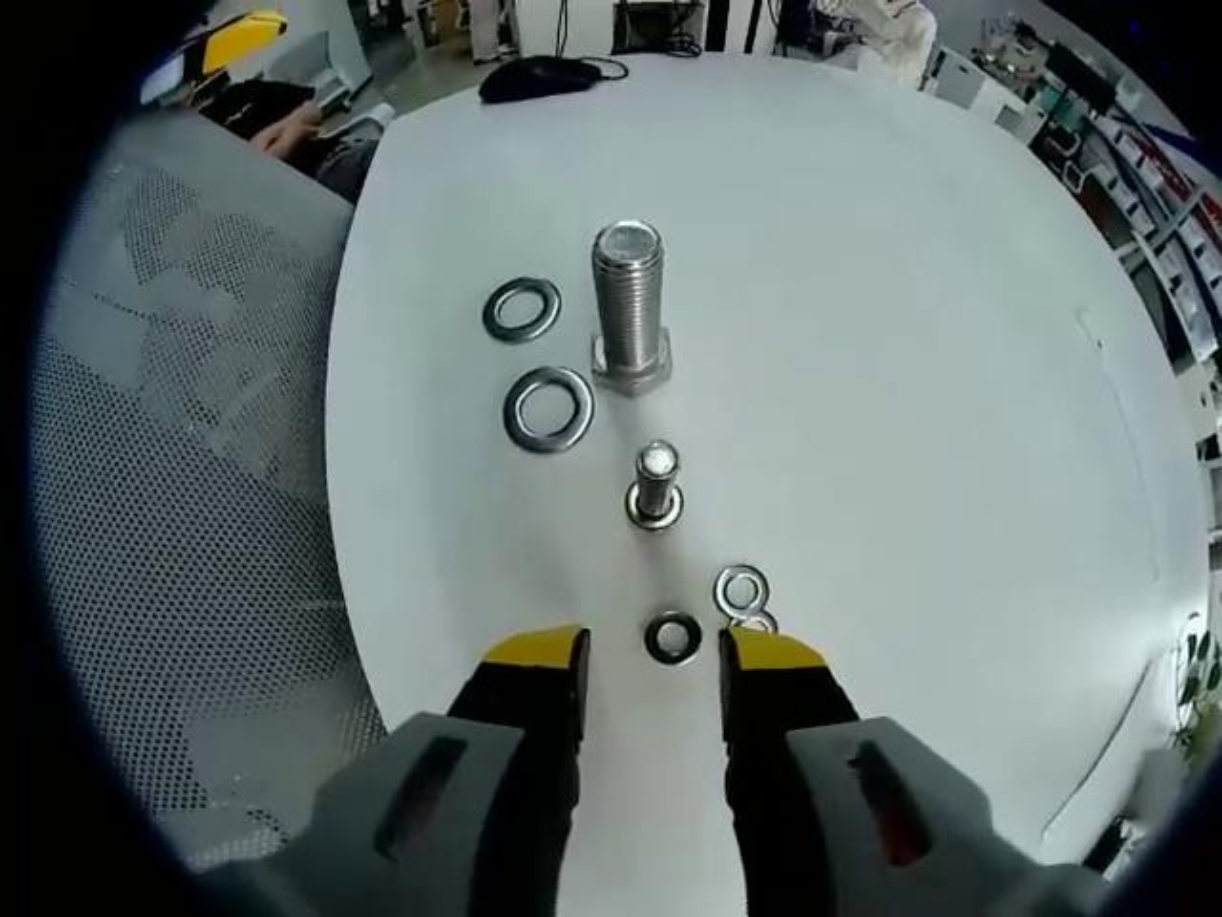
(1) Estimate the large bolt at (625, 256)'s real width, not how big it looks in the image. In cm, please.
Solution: roughly 1.8 cm
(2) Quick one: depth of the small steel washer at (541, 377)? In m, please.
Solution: roughly 0.160 m
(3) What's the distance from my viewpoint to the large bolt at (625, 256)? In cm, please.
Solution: roughly 9.4 cm
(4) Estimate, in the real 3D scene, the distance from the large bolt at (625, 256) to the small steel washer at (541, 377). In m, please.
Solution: roughly 0.077 m
